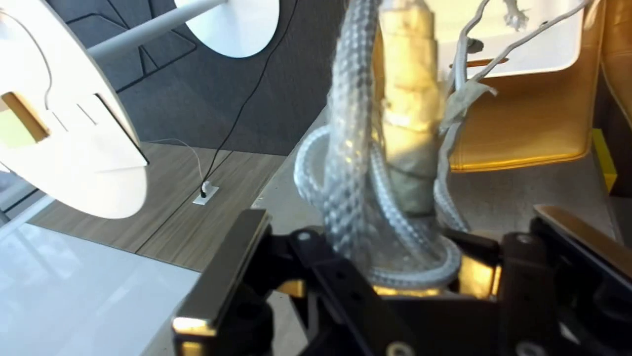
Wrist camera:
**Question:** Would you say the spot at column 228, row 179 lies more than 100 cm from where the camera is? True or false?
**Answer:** true

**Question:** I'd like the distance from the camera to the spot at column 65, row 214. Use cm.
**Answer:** 208.6 cm

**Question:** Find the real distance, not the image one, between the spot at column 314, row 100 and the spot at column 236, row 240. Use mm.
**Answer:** 1695 mm

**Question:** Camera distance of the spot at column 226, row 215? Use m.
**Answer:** 1.808 m

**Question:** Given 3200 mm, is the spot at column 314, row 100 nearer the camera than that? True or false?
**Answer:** true

